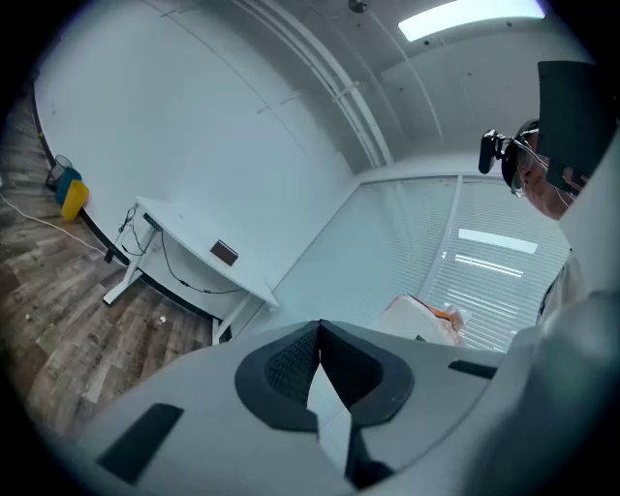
Point to a dark box, then give the depth in feet. Write 'skip' for anything that's not in the picture.
224,253, 3.5 ft
Find the depth of pixel 195,259.
4.1 ft
Where along the depth axis is pixel 246,225, counting from the camera?
5.0 ft
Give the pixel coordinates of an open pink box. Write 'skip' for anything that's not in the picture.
skip
